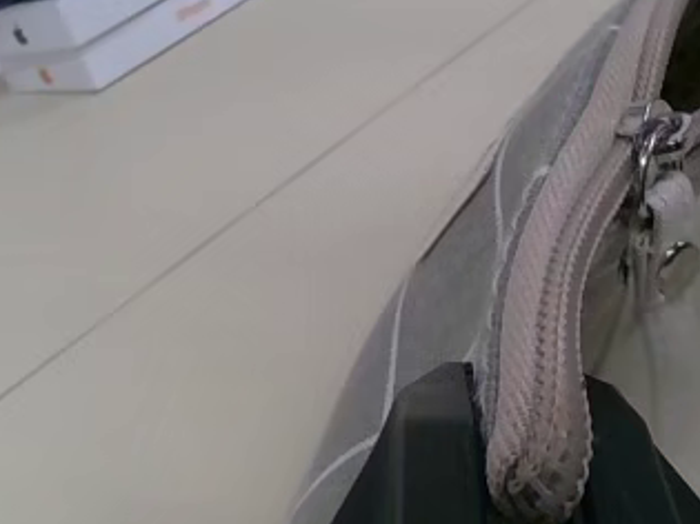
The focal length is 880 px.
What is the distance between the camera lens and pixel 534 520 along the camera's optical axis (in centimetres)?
6.6

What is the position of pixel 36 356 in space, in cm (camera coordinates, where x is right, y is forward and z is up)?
(-9.7, 27.9, -3.0)

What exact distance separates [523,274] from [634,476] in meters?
0.021

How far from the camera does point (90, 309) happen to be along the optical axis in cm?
29.3

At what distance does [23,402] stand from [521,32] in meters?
0.246

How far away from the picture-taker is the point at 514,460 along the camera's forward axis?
0.067 m

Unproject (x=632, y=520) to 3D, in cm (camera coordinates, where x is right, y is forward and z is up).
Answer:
(2.1, 6.2, -1.9)

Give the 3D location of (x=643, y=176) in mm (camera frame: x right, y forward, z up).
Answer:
(31, 91, 9)

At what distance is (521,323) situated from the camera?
0.246 feet

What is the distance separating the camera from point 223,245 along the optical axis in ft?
0.992

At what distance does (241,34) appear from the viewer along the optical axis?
1.677 feet

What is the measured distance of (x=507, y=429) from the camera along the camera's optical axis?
0.068 meters

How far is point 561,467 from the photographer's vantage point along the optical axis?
0.066 m

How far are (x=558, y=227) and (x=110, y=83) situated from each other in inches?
18.12

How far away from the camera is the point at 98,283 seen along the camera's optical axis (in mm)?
309
